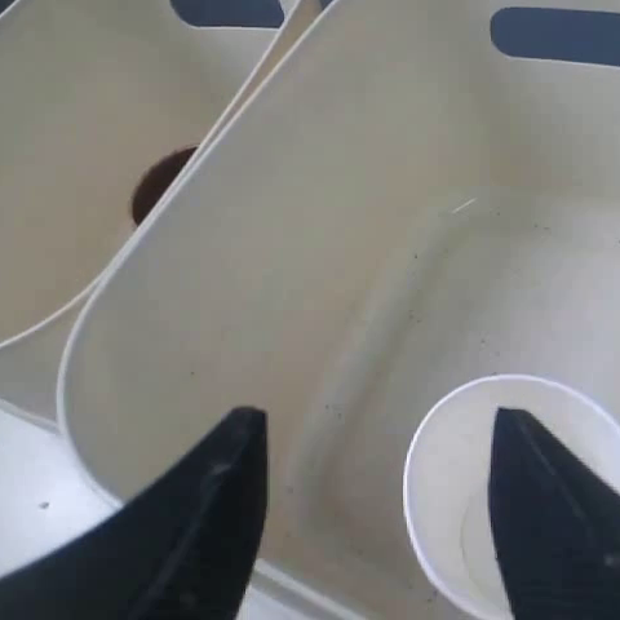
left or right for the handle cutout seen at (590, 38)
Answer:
right
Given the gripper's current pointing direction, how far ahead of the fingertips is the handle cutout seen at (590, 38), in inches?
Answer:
7.2
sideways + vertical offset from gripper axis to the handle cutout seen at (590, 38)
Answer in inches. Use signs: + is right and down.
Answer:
(3.5, -2.9)
